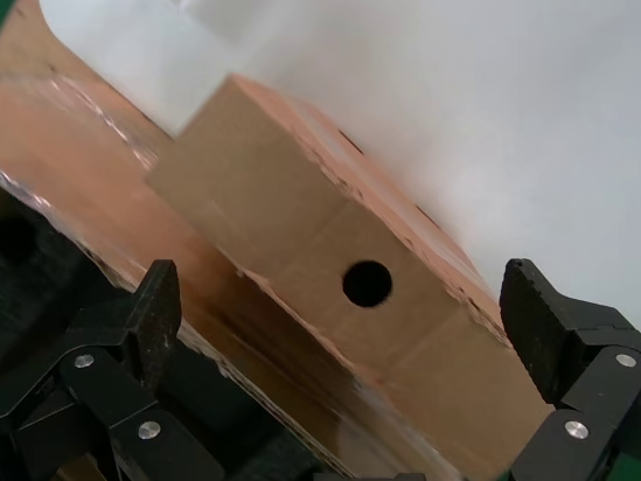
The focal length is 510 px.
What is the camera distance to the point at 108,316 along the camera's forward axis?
12.1 centimetres

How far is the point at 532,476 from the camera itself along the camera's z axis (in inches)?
2.97

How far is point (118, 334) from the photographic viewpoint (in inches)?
4.48

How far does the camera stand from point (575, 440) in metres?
0.083

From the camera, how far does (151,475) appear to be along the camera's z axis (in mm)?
76

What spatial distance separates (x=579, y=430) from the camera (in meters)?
0.086

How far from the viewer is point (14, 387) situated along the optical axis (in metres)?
0.097

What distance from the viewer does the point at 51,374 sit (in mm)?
103
